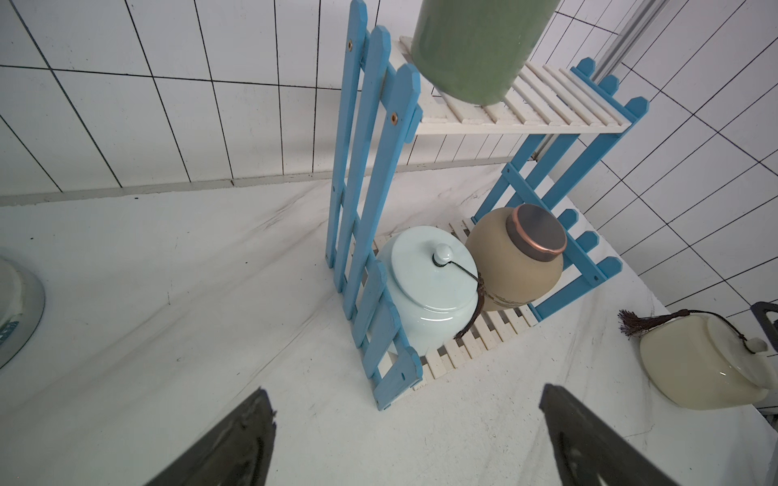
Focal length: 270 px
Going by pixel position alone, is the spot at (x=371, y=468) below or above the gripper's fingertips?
below

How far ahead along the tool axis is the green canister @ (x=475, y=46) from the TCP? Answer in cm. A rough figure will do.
13 centimetres

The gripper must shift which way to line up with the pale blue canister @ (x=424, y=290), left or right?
right

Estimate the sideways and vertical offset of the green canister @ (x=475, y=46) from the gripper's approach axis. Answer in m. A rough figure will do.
0.04 metres to the right, 0.11 metres up

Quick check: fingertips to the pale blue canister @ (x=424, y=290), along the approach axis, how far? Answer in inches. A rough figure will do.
6 inches

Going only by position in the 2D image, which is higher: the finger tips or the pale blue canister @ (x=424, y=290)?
the pale blue canister @ (x=424, y=290)

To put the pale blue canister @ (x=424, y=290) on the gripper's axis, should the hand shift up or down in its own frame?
down

